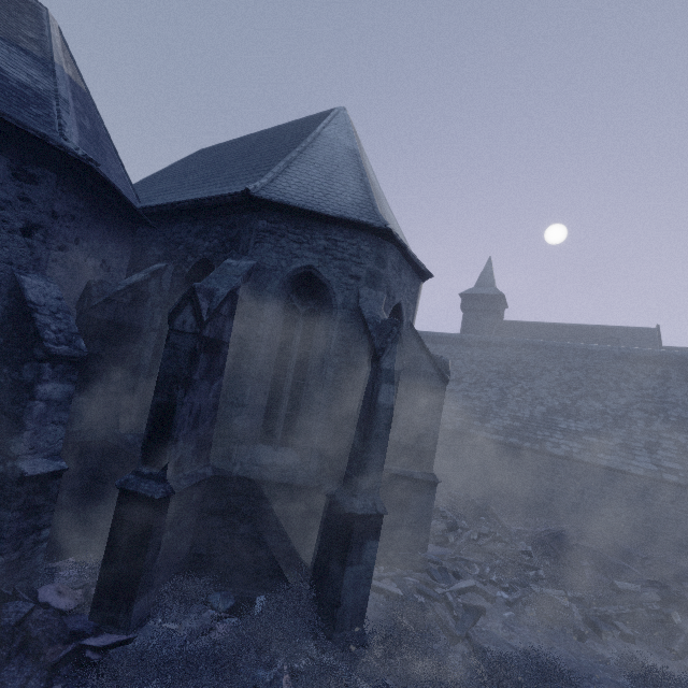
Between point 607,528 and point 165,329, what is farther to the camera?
point 607,528

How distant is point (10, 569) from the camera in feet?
16.7

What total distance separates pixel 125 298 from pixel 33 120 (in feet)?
10.4

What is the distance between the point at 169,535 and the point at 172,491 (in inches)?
31.8

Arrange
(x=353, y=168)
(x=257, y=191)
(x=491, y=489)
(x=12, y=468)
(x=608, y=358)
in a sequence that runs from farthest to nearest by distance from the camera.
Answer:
(x=608, y=358) > (x=491, y=489) > (x=353, y=168) > (x=257, y=191) > (x=12, y=468)

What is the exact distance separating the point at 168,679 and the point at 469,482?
15.3 metres

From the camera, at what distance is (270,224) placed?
22.2 ft

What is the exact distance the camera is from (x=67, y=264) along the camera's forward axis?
21.9 ft

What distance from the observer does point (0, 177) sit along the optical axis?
5.43 meters

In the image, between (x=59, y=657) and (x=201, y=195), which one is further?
(x=201, y=195)

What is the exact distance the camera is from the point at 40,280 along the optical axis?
597cm

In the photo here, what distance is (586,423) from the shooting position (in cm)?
1609

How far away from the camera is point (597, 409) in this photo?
1661 centimetres

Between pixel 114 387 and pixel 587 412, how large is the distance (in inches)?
754

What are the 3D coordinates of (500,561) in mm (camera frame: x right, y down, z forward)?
(4160, 5789, 9148)

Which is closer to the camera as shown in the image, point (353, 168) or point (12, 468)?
point (12, 468)

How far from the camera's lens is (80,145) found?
662cm

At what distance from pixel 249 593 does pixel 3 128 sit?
8604 mm

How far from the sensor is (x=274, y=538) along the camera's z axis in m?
6.16

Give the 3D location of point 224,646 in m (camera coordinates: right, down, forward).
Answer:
(-1.74, 4.38, 4.98)

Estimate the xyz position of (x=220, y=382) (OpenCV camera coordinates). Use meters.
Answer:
(-2.20, 0.68, 6.14)

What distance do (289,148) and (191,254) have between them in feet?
11.7

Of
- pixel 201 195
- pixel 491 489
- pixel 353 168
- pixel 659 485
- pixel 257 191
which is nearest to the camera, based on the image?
pixel 257 191
